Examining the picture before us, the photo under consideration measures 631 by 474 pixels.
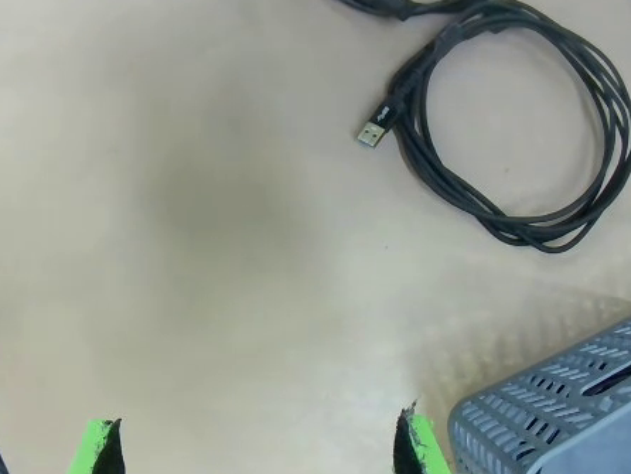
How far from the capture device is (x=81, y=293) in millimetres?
296

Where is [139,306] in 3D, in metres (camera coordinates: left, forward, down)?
(0.108, 0.299, 0.042)

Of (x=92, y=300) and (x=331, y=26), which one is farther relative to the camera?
(x=331, y=26)

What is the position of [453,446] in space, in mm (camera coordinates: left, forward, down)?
(-91, 302, 132)

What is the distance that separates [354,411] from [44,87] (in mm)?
296

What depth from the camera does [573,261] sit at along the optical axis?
327 mm

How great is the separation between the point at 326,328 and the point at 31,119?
23.8 cm

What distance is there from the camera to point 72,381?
11.51 inches

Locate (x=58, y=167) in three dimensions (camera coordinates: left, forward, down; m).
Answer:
(0.163, 0.298, -0.048)

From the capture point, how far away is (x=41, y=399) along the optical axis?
0.950 ft

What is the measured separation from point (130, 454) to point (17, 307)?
123 mm

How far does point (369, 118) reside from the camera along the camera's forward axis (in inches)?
12.51

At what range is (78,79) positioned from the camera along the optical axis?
0.302 m

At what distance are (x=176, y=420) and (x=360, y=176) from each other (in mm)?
192

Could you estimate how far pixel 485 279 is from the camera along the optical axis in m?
0.320

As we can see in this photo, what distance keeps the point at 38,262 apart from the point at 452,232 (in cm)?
26.6

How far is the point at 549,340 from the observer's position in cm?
32.3

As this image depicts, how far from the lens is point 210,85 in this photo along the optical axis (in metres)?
0.310

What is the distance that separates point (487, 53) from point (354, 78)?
0.099m

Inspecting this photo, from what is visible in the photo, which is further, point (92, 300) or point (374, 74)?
point (374, 74)
